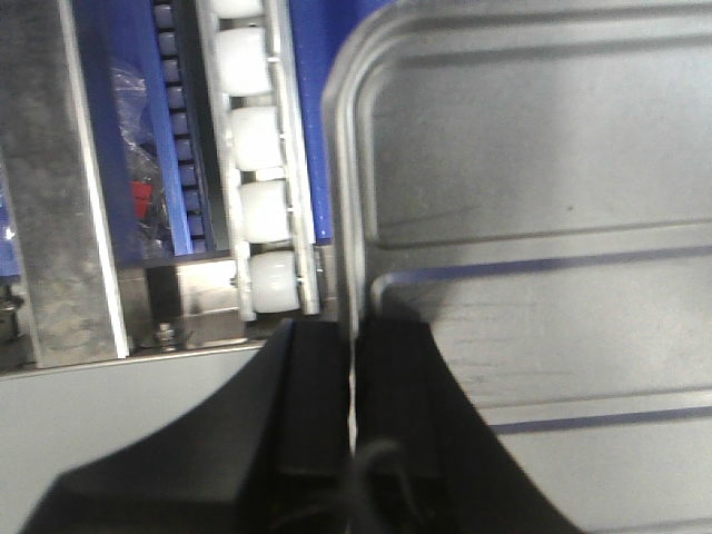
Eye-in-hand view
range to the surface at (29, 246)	234 mm
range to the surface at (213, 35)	251 mm
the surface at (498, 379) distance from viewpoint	133 mm
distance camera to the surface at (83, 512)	51 mm
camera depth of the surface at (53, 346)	239 mm
